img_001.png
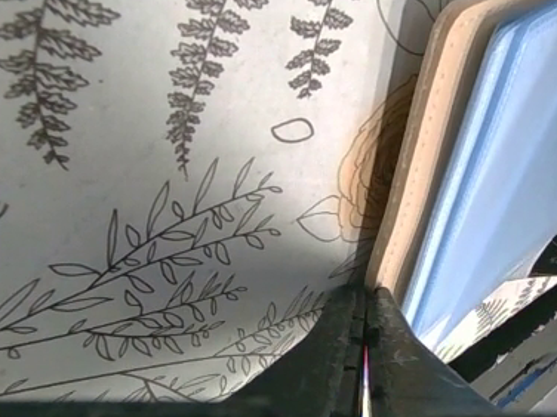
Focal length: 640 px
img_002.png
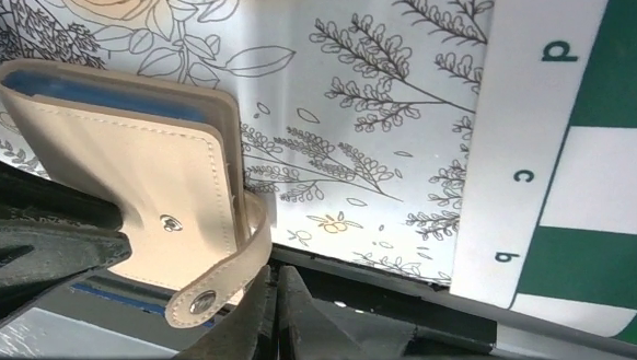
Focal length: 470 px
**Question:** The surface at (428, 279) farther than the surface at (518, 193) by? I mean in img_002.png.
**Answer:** 43 mm

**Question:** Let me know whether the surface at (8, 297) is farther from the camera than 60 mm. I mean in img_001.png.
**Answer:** Yes

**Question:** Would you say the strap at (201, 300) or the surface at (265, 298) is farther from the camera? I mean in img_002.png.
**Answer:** The strap at (201, 300)

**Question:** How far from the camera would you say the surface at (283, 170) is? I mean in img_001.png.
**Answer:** 109 mm

